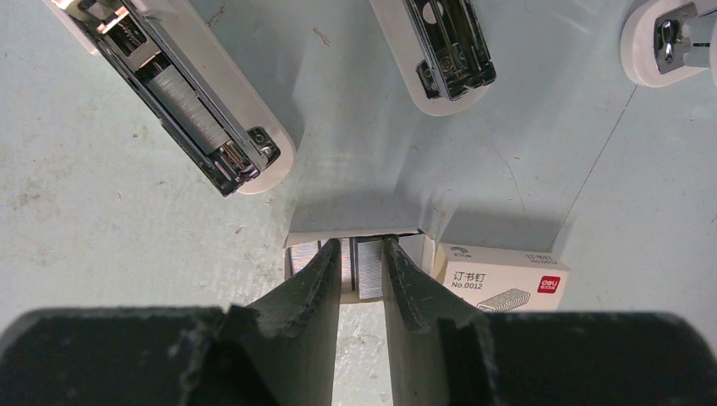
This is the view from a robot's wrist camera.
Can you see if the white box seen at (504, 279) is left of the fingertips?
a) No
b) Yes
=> a)
